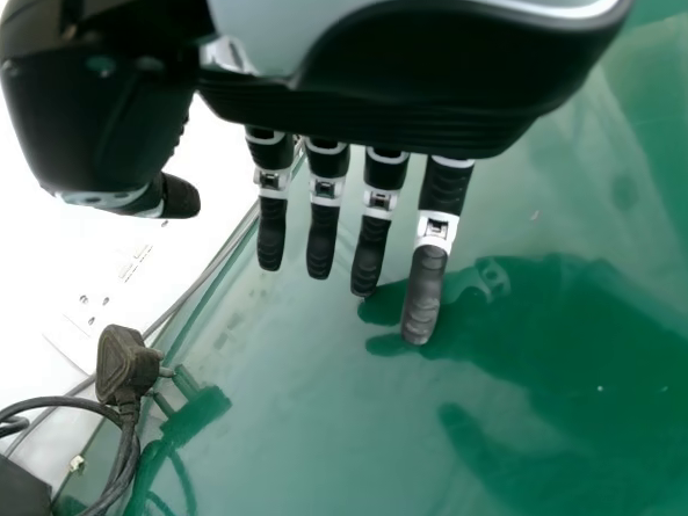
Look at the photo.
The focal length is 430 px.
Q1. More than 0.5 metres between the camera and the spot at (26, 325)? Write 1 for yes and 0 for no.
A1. 0

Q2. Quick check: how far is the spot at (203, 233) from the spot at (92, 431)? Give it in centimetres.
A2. Close to 18.1 centimetres.

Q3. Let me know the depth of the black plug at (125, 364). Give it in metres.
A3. It's 0.201 metres away.

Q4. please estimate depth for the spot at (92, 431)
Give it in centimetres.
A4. That's 25.0 centimetres.

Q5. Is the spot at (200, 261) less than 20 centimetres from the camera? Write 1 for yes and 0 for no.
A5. 0

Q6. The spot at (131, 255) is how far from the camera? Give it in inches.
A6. Roughly 12.8 inches from the viewpoint.

